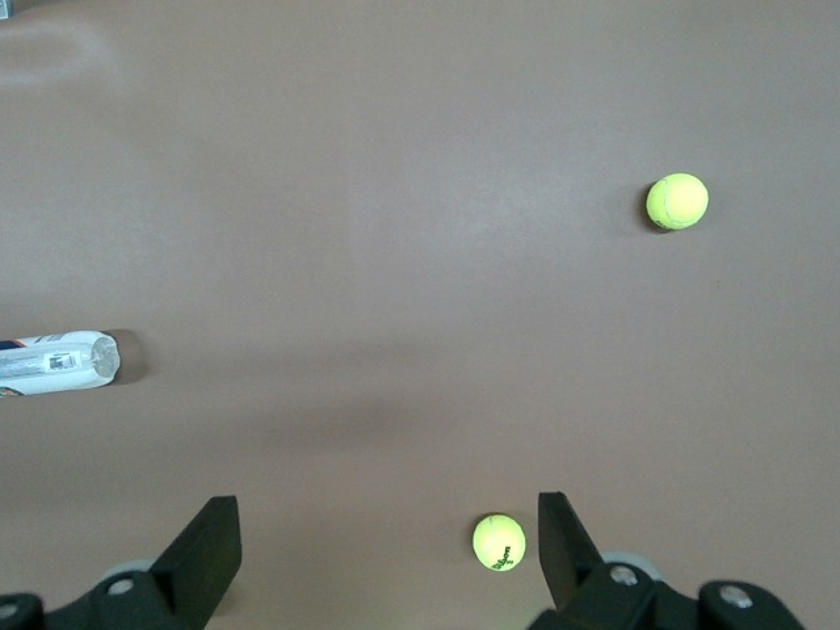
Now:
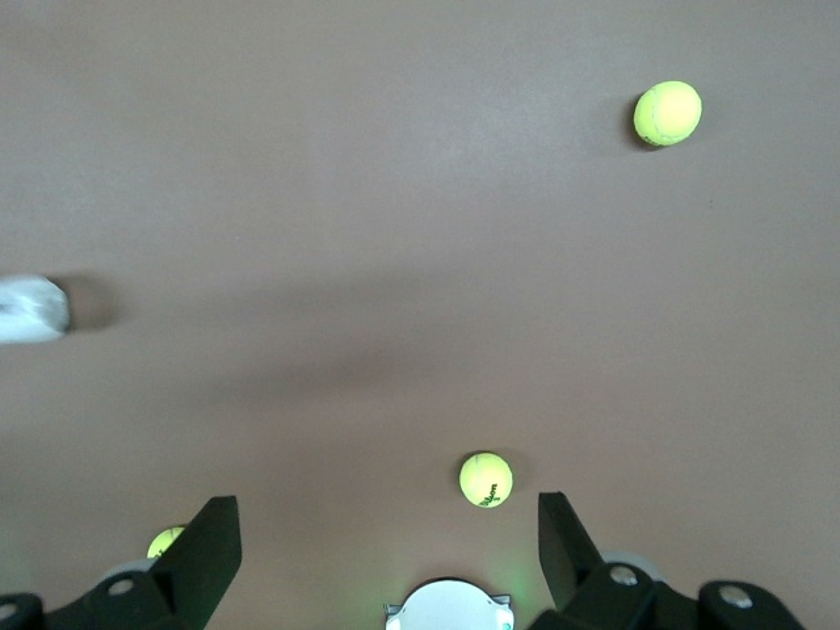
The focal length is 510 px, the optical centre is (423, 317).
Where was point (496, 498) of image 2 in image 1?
[509, 561]
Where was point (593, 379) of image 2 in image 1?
[607, 446]
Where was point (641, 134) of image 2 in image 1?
[653, 218]
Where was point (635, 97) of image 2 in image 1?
[648, 186]
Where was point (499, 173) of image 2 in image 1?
[522, 247]
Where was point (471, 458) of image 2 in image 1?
[485, 519]
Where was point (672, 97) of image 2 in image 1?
[682, 187]
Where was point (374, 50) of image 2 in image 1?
[414, 134]
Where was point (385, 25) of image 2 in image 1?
[425, 114]
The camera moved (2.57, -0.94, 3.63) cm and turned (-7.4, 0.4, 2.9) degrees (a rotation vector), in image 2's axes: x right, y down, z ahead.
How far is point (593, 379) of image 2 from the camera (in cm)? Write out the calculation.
Match in image 1: (607, 446)
Lens distortion: small
Corrected for the turn = (607, 446) rotated by (7.4, -0.4, -2.9) degrees = (603, 369)
Disparity in x = 603 - 593 = 10 px
Pixels from centre = 603 - 423 = 180 px
Depth = (focal length × move right - pixels from centre × move ahead) / disparity = (510 × 2.57 - 180 × 3.63) / 10 = (1310.7 - 653.4) / 10 = 657.3 / 10 = 65.7 cm
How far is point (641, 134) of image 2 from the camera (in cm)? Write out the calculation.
Match in image 1: (653, 218)
Lens distortion: small
Corrected for the turn = (653, 218) rotated by (7.4, -0.4, -2.9) degrees = (650, 136)
Disparity in x = 650 - 641 = 9 px, too small to triangulate
Depth ≈ 57.2 cm
